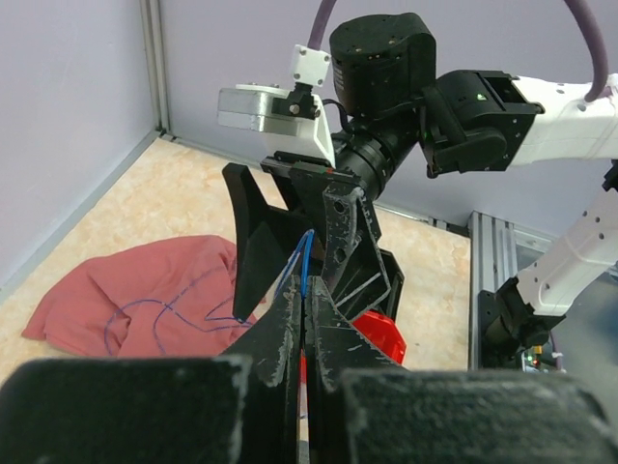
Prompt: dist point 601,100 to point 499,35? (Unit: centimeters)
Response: 39.5 centimetres

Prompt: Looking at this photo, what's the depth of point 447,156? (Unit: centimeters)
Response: 31.8 centimetres

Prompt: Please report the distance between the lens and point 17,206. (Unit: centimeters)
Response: 62.7 centimetres

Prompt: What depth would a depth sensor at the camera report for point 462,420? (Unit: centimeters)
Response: 3.1 centimetres

